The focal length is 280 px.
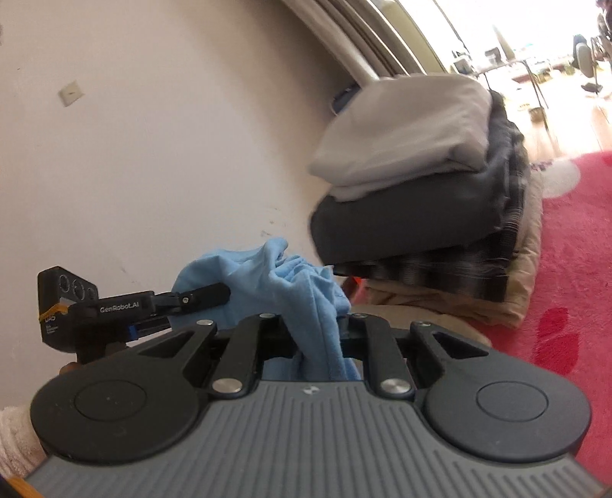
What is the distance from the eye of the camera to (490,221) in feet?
0.72

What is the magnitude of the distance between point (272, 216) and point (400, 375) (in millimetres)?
1112

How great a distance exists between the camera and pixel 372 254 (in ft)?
0.98

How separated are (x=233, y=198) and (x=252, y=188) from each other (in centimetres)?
9.2

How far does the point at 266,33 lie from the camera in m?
1.21

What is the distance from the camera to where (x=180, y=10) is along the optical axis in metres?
0.94

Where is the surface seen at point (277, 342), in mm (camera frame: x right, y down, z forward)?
(-12, 35, 93)

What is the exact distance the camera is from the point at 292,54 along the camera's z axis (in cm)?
128.2

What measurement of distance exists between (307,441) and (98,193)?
1.04 m

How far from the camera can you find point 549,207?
0.28 meters

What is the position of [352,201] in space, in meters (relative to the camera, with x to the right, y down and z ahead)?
(0.045, -0.044, 0.320)

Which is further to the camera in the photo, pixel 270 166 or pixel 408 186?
pixel 270 166

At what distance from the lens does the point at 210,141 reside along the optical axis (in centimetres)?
101.8

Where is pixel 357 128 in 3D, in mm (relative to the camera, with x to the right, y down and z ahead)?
(53, -131, 316)

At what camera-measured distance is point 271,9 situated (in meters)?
1.24

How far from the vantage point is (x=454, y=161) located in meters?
0.23

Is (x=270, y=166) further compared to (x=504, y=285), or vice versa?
(x=270, y=166)

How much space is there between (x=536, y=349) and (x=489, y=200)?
144mm

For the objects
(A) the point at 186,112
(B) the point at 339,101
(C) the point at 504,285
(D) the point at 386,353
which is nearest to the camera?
(D) the point at 386,353

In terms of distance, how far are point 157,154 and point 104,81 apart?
0.42 metres

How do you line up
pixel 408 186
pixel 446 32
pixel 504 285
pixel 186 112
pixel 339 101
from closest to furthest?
pixel 504 285 → pixel 408 186 → pixel 186 112 → pixel 339 101 → pixel 446 32

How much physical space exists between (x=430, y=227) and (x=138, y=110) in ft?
3.56
